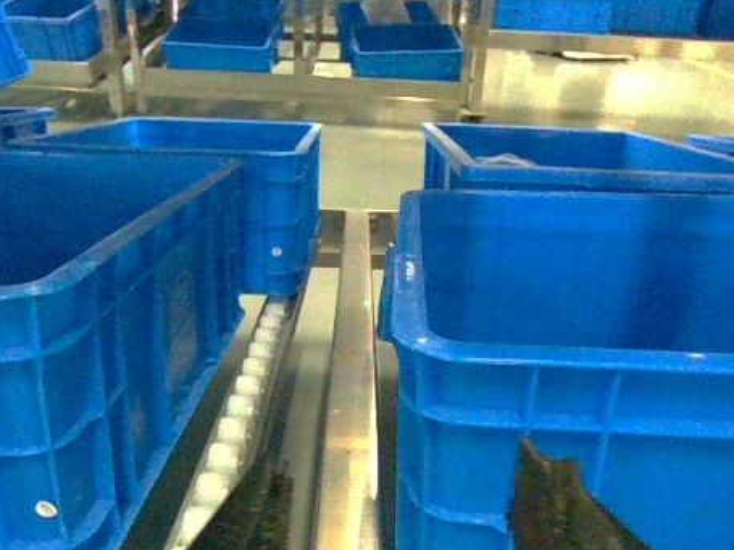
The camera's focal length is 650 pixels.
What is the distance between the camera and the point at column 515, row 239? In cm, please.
I'd say 56cm.
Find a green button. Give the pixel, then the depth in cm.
I can't spot any green button.
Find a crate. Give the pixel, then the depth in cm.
column 626, row 418, 24cm
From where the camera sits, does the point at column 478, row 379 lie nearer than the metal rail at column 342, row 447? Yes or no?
yes
